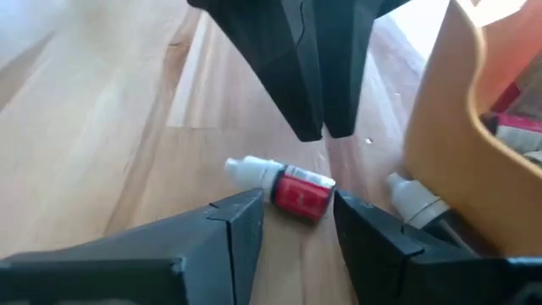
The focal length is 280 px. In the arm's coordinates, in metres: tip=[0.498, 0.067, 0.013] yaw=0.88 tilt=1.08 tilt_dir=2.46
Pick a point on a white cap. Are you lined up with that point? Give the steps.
White cap: pixel (251, 173)
Spot straight below the gripper: (301, 199)
Gap right in the picture: about -0.021 m
Gap up in the picture: about 0.014 m
Picture right, in the arm's axes = (cos(yaw), sin(yaw)) = (cos(0.88), sin(0.88)) = (0.637, 0.771)
Picture up, in the arm's axes = (-sin(yaw), cos(yaw)) = (-0.771, 0.637)
Move = gap right * picture right + gap up * picture up = -0.021 * (0.637, 0.771) + 0.014 * (-0.771, 0.637) = (-0.024, -0.007) m
Goal = tip + move = (0.498, 0.067) + (-0.024, -0.007) = (0.474, 0.060) m
Distance to move = sqrt((-0.024)^2 + (-0.007)^2) = 0.025 m
Lined up (within 0.02 m)? 0.025 >= 0.02, so no
